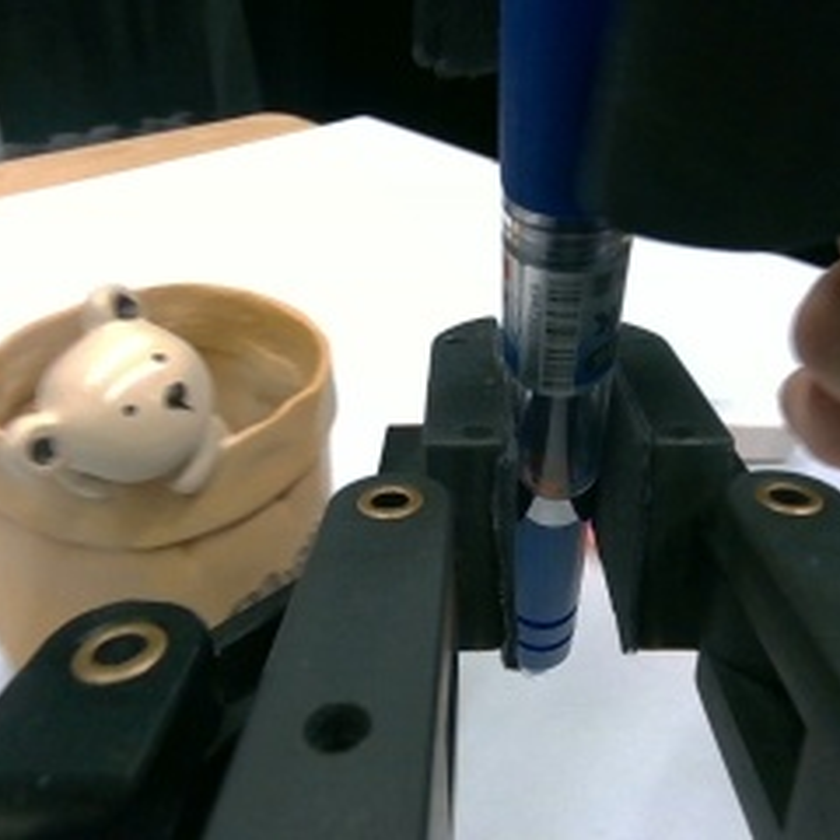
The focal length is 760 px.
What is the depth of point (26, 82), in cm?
201.2
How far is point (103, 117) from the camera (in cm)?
222.6
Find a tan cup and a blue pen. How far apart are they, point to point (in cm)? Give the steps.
Tan cup: pixel (204, 551), depth ≈ 15.2 cm
Blue pen: pixel (565, 264), depth ≈ 7.7 cm
Gap across the image ≈ 7.7 cm
Depth gap = 15.2 - 7.7 = 7.5 cm
Straight-line distance = √(gap across the image² + depth gap²) = √(7.7² + 7.5²) = 10.7 cm
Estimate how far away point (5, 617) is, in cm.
16.4
